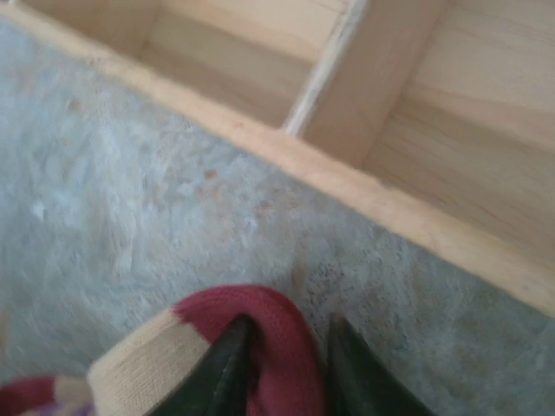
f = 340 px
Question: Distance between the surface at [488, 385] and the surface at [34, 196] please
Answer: 20.8 cm

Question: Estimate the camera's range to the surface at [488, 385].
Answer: 8.7 cm

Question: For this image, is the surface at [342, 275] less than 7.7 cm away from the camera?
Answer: No

